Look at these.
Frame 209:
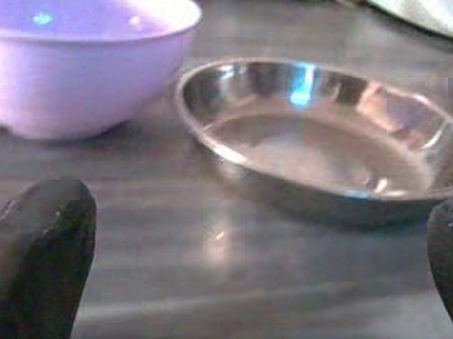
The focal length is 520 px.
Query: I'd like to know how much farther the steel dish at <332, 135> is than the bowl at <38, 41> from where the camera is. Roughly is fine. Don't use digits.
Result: Eleven centimetres
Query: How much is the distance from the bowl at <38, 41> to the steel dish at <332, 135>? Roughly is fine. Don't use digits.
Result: Seventeen centimetres
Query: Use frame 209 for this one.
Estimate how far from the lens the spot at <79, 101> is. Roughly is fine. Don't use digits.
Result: Twenty-one centimetres
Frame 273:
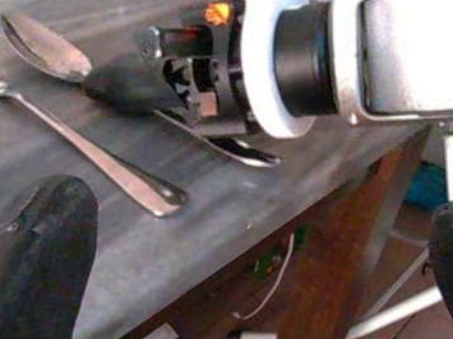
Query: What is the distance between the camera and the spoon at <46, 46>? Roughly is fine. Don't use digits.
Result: Twenty-nine centimetres
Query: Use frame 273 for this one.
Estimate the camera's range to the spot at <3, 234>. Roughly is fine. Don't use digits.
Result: Seven centimetres
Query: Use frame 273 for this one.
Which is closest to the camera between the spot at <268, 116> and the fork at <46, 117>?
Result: The spot at <268, 116>
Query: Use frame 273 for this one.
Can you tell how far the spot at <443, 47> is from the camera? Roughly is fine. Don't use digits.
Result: Seventeen centimetres
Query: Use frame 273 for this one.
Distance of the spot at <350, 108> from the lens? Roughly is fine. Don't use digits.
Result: Nineteen centimetres
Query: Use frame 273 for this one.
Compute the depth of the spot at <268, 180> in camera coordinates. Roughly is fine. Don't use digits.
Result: Twenty-three centimetres
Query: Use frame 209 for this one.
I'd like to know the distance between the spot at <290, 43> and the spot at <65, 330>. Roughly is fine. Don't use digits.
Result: Forty-three centimetres
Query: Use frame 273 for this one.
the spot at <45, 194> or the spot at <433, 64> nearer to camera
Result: The spot at <45, 194>
